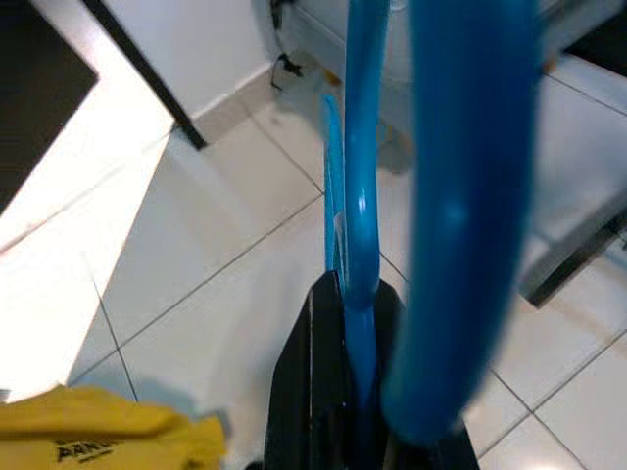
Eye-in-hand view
- Could you check which is nearer to the camera, the spot at (603, 305) or the spot at (148, 229)? Tell me briefly.
- The nearer one is the spot at (603, 305).
- For this image, determine the depth of the spot at (226, 283). Measure in m. Tell me briefly.
- I'd estimate 0.868 meters.
- the depth at the spot at (240, 442) in m? Tell me briefly.
- It's about 0.729 meters away.
- Can you tell if the spot at (495, 448) is closer to the camera than the spot at (251, 112)? Return a boolean.
- True
- Find the depth of the spot at (537, 353). Measure in m. Tell me briefly.
- Approximately 0.647 meters.
- how far between the spot at (495, 448) and the spot at (537, 353)
Measure in m. Tell me briefly.
- Approximately 0.166 meters.
